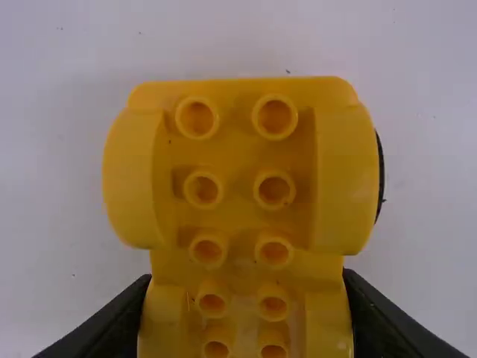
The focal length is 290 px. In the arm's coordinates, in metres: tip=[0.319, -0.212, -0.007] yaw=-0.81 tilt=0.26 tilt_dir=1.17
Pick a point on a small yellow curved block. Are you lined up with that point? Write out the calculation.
Small yellow curved block: at (244, 180)
Going straight down, the gripper lands at: (246, 287)
Error right in the image ≈ 0.001 m
Error up in the image ≈ 0.040 m
Image right, in the arm's axes = (cos(yaw), sin(yaw)) = (cos(-0.81), sin(-0.81)) = (0.689, -0.724)
Image up, in the arm's axes = (-sin(yaw), cos(yaw)) = (0.724, 0.689)
Move = error right × image right + error up × image up = 0.001 × (0.689, -0.724) + 0.040 × (0.724, 0.689) = (0.030, 0.027) m
New position = tip + move = (0.319, -0.212) + (0.030, 0.027) = (0.349, -0.185) m
Length of the move = √(0.030² + 0.027²) = 0.040 m
Lined up (within 0.02 m)? 0.040 ≥ 0.02, so no
